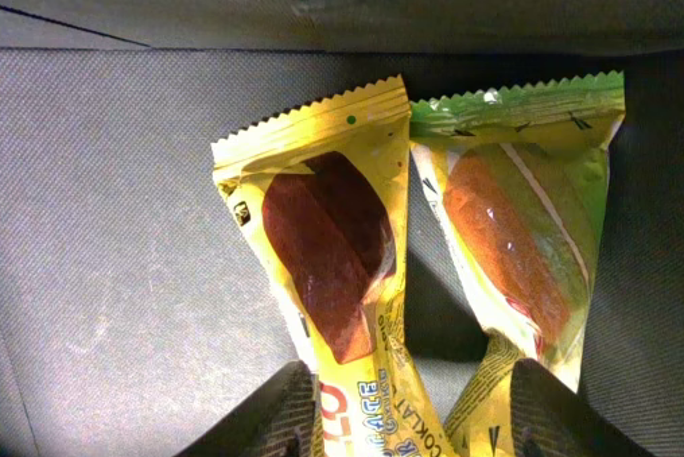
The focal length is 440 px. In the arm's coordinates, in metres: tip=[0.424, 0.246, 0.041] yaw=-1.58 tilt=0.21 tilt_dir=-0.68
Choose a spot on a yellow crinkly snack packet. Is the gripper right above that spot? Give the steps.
Yellow crinkly snack packet: at (310, 173)
Where the gripper would land: (401, 374)
Gap right in the picture ≈ -0.020 m
Gap up in the picture ≈ 0.045 m
Picture right, in the arm's axes = (cos(yaw), sin(yaw)) = (cos(-1.58), sin(-1.58)) = (-0.009, -1.000)
Picture up, in the arm's axes = (-sin(yaw), cos(yaw)) = (1.000, -0.009)
Move = gap right · picture right + gap up · picture up = -0.020 · (-0.009, -1.000) + 0.045 · (1.000, -0.009) = (0.045, 0.020) m
New position = tip + move = (0.424, 0.246) + (0.045, 0.020) = (0.469, 0.266) m
Distance to move = √(0.045² + 0.020²) = 0.049 m
Lined up (within 0.02 m)? 0.049 ≥ 0.02, so no
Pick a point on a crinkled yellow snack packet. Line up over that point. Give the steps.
Crinkled yellow snack packet: at (508, 142)
Where the gripper would land: (401, 374)
Gap right in the picture ≈ 0.027 m
Gap up in the picture ≈ 0.052 m
Picture right, in the arm's axes = (cos(yaw), sin(yaw)) = (cos(-1.58), sin(-1.58)) = (-0.009, -1.000)
Picture up, in the arm's axes = (-sin(yaw), cos(yaw)) = (1.000, -0.009)
Move = gap right · picture right + gap up · picture up = 0.027 · (-0.009, -1.000) + 0.052 · (1.000, -0.009) = (0.052, -0.027) m
New position = tip + move = (0.424, 0.246) + (0.052, -0.027) = (0.476, 0.219) m
Distance to move = √(0.052² + (-0.027)²) = 0.059 m
Lined up to begin with (within 0.02 m)? 0.059 ≥ 0.02, so no
